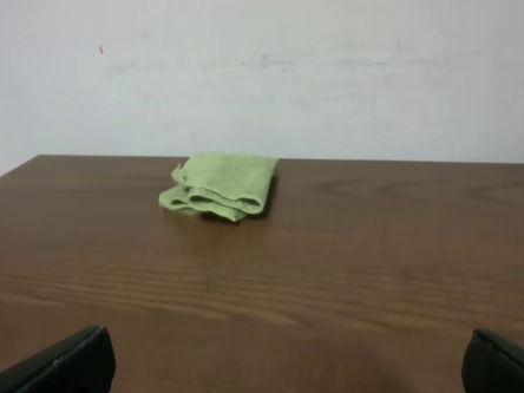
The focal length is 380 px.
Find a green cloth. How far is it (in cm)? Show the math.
Location: (223, 181)
Edge pixels: (173, 177), (266, 191)
Apparent size = √((266 − 173)² + (191 − 177)²) = 94 px
Real size ≈ 12.5 cm
Distance = focal length × real size / apparent size = 380 × 12.5 / 94 = 50.5 cm
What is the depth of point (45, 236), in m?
0.462
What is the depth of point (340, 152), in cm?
64.4
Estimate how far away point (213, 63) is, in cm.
60.3
